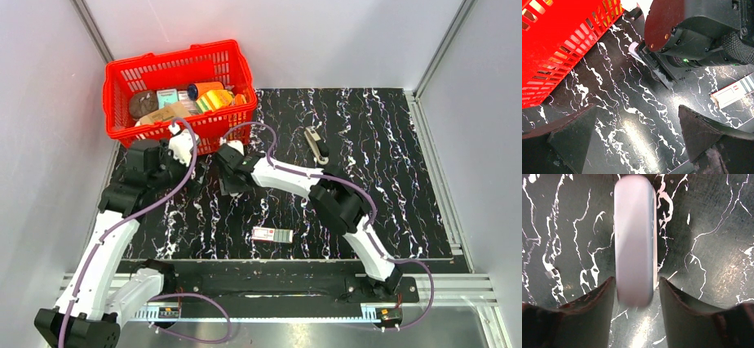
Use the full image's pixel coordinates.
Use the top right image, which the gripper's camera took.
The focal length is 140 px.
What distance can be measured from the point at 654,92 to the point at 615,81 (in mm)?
105

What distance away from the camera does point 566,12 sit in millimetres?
224

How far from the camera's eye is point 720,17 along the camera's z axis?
0.097 meters

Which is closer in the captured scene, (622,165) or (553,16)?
(553,16)

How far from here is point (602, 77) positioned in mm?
372

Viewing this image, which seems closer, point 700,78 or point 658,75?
point 658,75

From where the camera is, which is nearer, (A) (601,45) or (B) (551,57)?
(B) (551,57)

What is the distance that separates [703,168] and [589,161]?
1.107ft

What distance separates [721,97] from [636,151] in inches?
9.61

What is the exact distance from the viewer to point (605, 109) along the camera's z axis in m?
0.364

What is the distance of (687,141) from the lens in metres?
0.121

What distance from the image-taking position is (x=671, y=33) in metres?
0.105

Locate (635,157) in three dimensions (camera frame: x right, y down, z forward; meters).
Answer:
(-0.007, 0.171, 0.347)

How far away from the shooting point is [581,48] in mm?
334

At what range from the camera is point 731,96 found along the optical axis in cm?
33.4

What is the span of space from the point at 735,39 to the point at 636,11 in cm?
13.9

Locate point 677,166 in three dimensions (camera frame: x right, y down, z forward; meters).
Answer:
(0.095, 0.190, 0.339)
